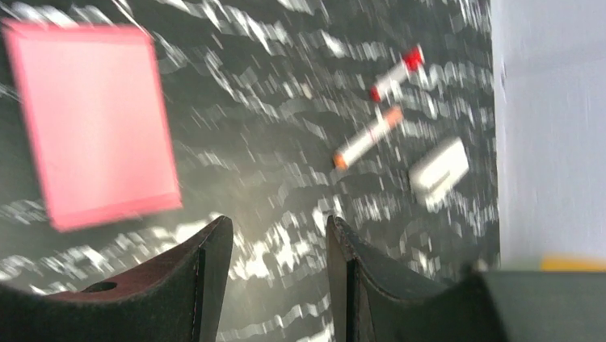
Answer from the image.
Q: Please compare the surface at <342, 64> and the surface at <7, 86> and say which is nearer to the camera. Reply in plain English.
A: The surface at <7, 86> is closer to the camera.
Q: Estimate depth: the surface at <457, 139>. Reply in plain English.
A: The depth is 21 inches.
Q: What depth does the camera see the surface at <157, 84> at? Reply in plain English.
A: Approximately 10 inches.
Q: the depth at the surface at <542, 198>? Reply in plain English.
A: I'd say 22 inches.
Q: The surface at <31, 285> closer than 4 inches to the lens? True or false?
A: False
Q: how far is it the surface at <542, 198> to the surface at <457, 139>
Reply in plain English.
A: I get 7 inches.
